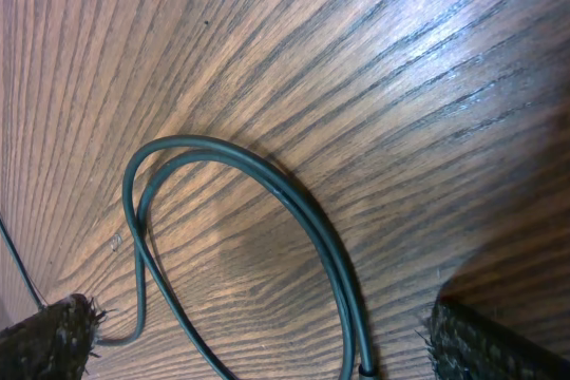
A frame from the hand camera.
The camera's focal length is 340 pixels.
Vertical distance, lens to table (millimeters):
87
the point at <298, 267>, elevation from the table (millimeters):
0
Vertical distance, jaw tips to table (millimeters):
28
